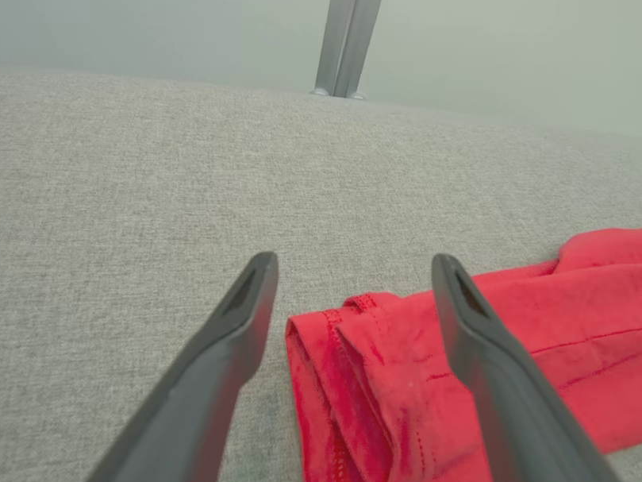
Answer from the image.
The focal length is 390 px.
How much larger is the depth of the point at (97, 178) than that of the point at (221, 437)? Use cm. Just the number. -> 14.8
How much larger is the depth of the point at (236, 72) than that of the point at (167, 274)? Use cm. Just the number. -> 44.4
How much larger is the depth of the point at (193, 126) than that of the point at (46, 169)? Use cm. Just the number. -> 5.6
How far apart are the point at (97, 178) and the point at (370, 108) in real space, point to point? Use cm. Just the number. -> 24.4
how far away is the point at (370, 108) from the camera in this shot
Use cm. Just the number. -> 36.7
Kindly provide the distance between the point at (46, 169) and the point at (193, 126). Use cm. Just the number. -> 9.4
